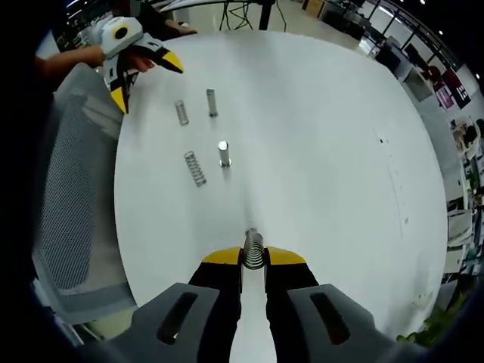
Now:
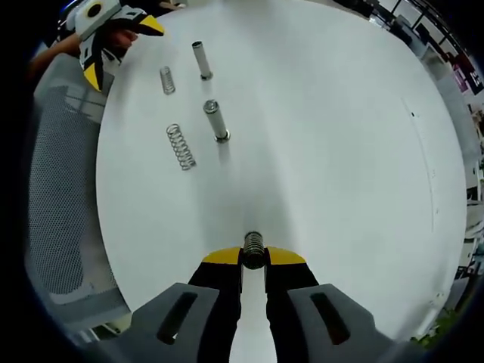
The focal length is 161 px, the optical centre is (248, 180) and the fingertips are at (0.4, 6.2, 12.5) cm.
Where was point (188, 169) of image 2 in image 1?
[200, 185]
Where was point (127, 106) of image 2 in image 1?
[144, 128]
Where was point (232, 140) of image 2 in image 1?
[233, 166]
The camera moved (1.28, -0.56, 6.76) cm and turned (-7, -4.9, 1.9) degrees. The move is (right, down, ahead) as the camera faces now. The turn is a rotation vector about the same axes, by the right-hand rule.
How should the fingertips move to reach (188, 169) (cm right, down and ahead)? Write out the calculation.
In image 1: (200, 185)
Lens distortion: too large to triangulate
Estimated depth ≈ 15.5 cm
Right of the camera ≈ -6.0 cm
Down from the camera ≈ -1.1 cm
Offset = (right, down, depth) - fingertips = (-6.0, -1.1, 15.5) - (0.4, 6.2, 12.5) = (-6.4, -7.3, 3.0) cm
Would the fingertips close on that exact spot? no
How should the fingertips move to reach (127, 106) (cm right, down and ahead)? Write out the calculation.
In image 1: (144, 128)
Lens distortion: too large to triangulate
Estimated depth ≈ 17.2 cm
Right of the camera ≈ -18.2 cm
Down from the camera ≈ -11.1 cm
Offset = (right, down, depth) - fingertips = (-18.2, -11.1, 17.2) - (0.4, 6.2, 12.5) = (-18.6, -17.3, 4.7) cm
Would the fingertips close on that exact spot? no
